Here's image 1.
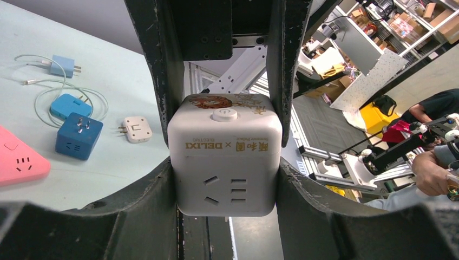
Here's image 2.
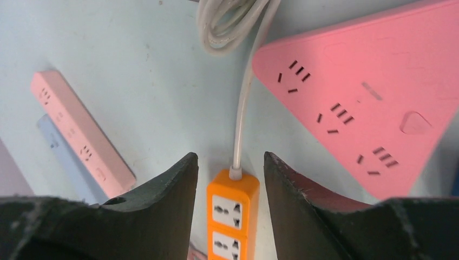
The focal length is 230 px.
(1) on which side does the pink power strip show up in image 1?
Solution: left
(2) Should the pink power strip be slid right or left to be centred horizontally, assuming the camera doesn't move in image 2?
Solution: right
